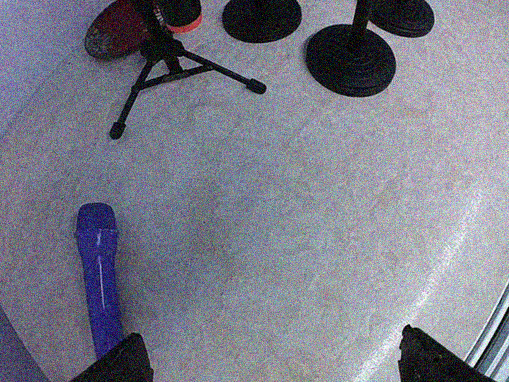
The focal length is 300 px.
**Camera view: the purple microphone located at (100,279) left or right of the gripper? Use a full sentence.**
Aligning the TCP with the purple microphone located at (100,279) requires a shift to the left.

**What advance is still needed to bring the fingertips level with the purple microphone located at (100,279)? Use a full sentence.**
The approach-axis offset between the TCP and the purple microphone located at (100,279) is 5.3 inches.

